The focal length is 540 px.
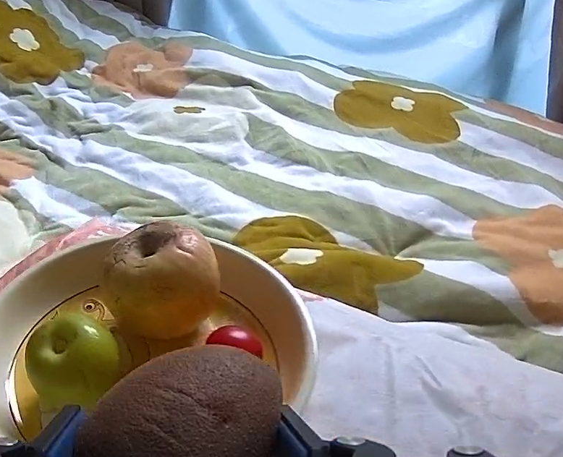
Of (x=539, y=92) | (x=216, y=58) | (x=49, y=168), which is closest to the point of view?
(x=49, y=168)

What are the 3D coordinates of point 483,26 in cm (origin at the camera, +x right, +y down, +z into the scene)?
(58.5, -56.8, 136.6)

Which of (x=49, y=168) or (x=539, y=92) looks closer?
(x=49, y=168)

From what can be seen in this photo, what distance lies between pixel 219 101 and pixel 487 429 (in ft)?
2.884

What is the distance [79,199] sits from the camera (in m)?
0.801

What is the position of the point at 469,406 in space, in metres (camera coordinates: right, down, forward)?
(0.120, 0.104, 0.306)

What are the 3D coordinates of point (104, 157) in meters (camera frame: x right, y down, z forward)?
(-0.303, -0.128, 0.899)

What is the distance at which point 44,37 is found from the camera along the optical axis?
1169 mm

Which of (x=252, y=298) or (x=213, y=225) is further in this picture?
(x=213, y=225)

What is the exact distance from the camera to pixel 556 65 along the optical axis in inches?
49.72

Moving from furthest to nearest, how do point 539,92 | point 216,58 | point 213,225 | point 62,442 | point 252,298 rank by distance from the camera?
point 539,92 → point 216,58 → point 213,225 → point 252,298 → point 62,442

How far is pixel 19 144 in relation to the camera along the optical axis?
927 millimetres

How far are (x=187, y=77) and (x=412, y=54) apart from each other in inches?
26.93

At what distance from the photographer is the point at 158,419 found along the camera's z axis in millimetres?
111

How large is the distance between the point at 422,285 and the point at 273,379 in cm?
55.0

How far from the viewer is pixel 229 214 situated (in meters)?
0.787

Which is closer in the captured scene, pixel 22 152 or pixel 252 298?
pixel 252 298

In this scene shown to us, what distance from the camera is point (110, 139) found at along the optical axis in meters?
0.950

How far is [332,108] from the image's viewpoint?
1.064 m

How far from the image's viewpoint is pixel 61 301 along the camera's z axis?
0.339 metres

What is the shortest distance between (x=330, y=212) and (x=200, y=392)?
68.8 centimetres

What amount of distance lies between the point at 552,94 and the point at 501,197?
2.203 feet

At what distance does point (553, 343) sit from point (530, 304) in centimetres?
6.1
